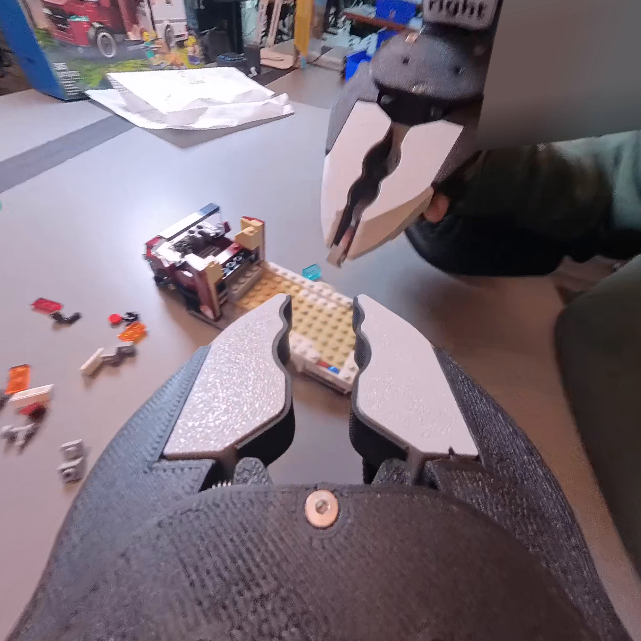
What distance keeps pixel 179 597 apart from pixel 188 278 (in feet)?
0.59

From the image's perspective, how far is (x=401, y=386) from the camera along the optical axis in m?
0.08

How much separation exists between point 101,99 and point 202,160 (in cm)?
21.8

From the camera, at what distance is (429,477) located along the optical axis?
61 millimetres

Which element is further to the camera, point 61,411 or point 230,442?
point 61,411

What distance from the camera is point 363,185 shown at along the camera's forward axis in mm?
160

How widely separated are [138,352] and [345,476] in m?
0.15

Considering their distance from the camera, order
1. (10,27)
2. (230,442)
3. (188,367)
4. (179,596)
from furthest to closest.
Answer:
(10,27) → (188,367) → (230,442) → (179,596)

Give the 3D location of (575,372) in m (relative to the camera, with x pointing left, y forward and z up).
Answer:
(-0.194, 0.211, -0.039)

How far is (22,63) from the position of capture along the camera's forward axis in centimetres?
40.2

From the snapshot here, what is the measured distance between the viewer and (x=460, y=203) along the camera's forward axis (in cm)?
26.5

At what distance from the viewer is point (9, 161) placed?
0.989 feet

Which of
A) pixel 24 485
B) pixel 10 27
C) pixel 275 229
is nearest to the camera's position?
pixel 24 485

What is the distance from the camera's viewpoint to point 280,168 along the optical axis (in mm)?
383

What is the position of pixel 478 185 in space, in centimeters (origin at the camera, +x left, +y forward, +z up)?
(-14.2, 24.9, 12.2)

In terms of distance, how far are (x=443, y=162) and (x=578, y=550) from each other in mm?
159

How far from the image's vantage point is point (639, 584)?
0.15 meters

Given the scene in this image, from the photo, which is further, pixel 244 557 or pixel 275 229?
pixel 275 229

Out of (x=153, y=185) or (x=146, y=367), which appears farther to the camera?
(x=153, y=185)

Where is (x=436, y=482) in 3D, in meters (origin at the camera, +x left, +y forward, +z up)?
(-0.024, 0.059, -0.034)

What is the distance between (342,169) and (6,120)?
0.48 metres

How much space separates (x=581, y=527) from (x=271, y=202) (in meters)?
0.37

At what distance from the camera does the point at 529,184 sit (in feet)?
0.83
